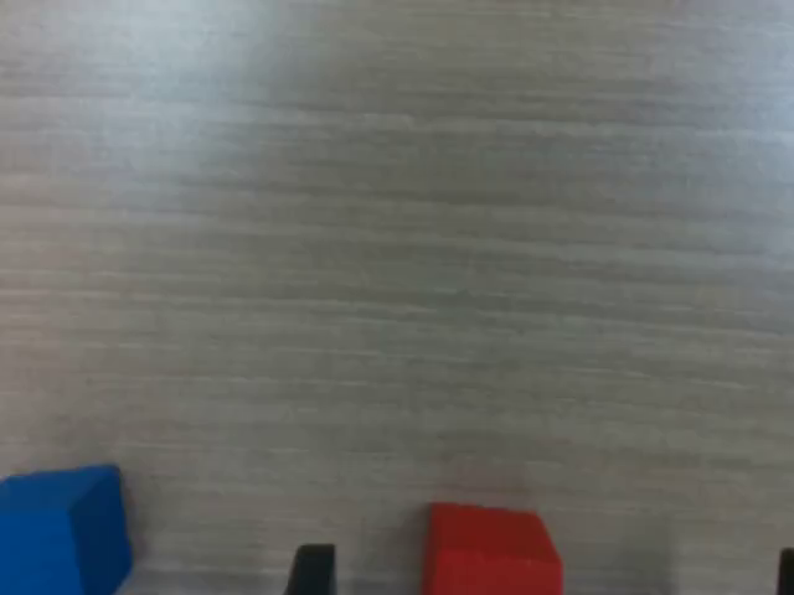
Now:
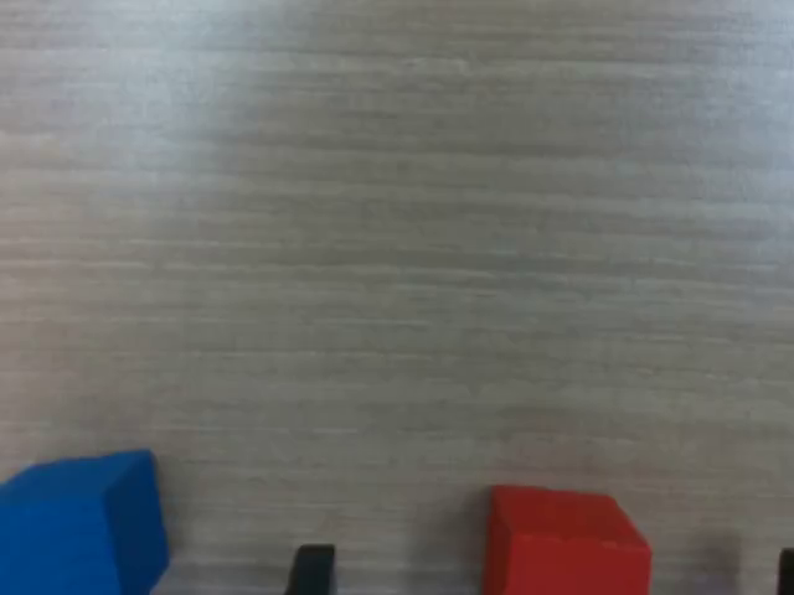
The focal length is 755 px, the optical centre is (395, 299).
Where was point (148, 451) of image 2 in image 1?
[115, 467]
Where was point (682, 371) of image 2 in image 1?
[605, 401]
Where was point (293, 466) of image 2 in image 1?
[248, 482]
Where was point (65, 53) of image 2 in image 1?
[44, 102]
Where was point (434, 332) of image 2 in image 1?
[380, 362]
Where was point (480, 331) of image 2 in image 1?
[422, 362]
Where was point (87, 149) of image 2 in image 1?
[63, 189]
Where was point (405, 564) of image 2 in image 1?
[350, 574]
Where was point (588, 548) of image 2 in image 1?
[506, 564]
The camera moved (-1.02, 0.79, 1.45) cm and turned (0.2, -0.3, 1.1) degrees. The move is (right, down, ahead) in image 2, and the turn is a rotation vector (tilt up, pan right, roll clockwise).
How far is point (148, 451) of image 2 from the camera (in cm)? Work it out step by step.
In image 1: (115, 467)
Lens distortion: small
With the camera's turn undone = (115, 467) rotated by (-0.2, 0.3, -1.1) degrees = (123, 475)
Disparity in x = 123 - 148 = -25 px
Pixels from centre = 123 - 395 = -272 px
Depth = (focal length * move right - pixels from centre * move ahead) / disparity = (755 * (-1.02) - (-272) * 1.45) / (-25) = (-770.1 - (-394.4)) / (-25) = -375.7 / (-25) = 15.0 cm
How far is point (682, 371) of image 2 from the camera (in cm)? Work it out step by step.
In image 1: (605, 401)
Lens distortion: small
With the camera's turn undone = (605, 401) rotated by (-0.2, 0.3, -1.1) degrees = (611, 400)
Disparity in x = 611 - 682 = -71 px
Pixels from centre = 611 - 395 = 216 px
Depth = (focal length * move right - pixels from centre * move ahead) / disparity = (755 * (-1.02) - 216 * 1.45) / (-71) = (-770.1 - 313.2) / (-71) = -1083.3 / (-71) = 15.3 cm
